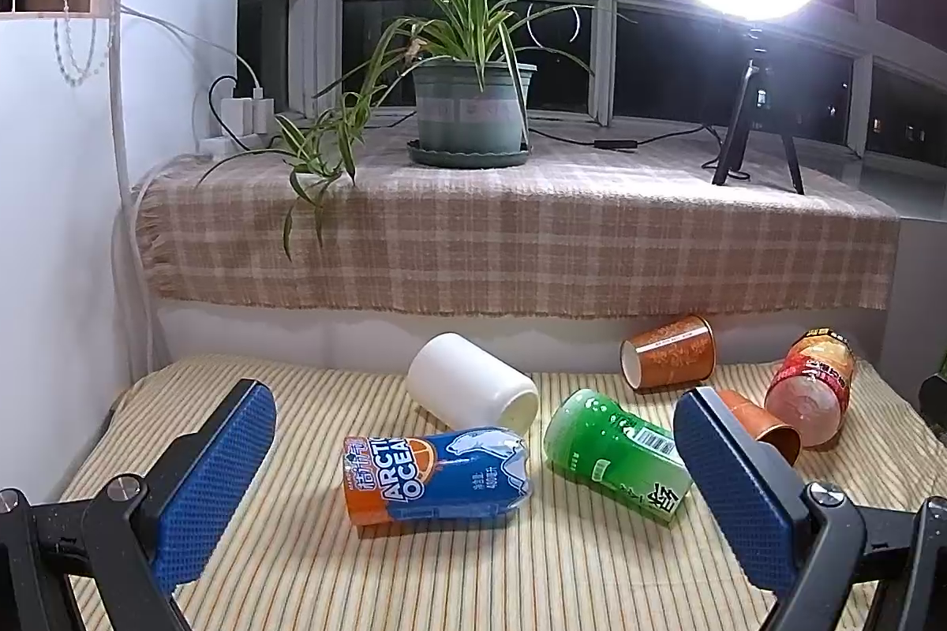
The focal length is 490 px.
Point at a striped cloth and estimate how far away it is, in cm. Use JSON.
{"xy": [606, 618], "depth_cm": 22.6}
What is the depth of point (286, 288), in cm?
47.3
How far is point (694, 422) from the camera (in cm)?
9.6
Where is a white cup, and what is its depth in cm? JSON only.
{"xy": [466, 386], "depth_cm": 37.0}
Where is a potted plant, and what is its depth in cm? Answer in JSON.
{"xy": [457, 55], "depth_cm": 49.5}
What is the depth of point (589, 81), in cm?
114.4
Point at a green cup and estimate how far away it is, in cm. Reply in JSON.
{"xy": [597, 443], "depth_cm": 32.1}
